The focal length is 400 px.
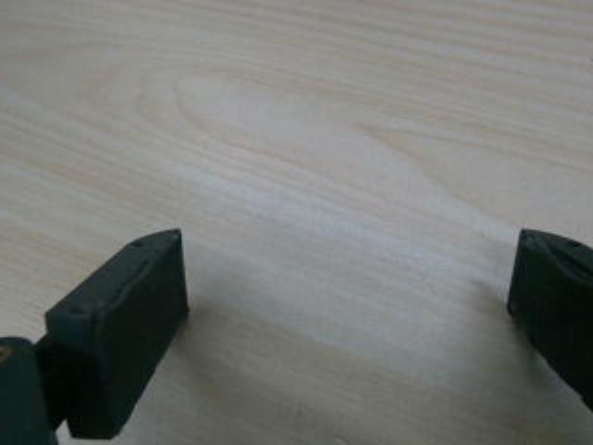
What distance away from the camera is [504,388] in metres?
0.090

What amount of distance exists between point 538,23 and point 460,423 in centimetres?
14.9

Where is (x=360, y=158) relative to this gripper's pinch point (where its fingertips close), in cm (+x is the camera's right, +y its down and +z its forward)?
(0.7, -2.6, 1.2)

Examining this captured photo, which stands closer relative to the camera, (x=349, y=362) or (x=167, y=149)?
(x=349, y=362)

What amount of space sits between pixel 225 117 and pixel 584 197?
0.113 m

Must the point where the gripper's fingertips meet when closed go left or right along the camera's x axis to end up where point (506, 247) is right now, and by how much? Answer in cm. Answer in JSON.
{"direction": "right", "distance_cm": 4.4}

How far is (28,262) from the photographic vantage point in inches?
4.50

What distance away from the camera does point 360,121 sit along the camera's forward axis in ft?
0.433

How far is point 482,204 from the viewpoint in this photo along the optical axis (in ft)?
0.373

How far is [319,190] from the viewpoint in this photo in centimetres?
12.0

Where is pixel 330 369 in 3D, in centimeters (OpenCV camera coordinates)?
(0.8, 3.5, 9.5)

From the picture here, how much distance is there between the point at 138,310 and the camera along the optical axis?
0.223 feet

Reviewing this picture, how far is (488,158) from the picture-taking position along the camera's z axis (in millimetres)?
122

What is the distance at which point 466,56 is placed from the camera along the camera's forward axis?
0.144 meters

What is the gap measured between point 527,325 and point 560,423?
0.081 ft

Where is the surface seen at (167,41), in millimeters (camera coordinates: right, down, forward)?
(-50, -70, 158)

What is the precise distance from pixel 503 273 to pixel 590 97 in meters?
0.077

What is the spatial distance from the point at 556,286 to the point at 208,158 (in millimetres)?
99

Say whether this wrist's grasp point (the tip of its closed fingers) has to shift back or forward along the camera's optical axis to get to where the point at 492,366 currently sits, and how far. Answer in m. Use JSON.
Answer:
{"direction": "back", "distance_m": 0.019}

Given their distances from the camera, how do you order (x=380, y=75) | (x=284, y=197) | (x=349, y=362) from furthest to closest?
(x=380, y=75), (x=284, y=197), (x=349, y=362)

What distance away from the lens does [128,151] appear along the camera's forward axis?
13.2cm

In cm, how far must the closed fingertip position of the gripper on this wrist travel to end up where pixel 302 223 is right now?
1.3

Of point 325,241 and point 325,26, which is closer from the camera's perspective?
point 325,241

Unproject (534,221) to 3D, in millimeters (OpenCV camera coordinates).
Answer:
(67, 0, 110)

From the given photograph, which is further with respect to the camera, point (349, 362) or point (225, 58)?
point (225, 58)

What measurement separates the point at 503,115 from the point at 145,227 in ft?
0.386

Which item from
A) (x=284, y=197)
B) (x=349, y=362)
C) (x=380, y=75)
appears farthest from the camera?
(x=380, y=75)
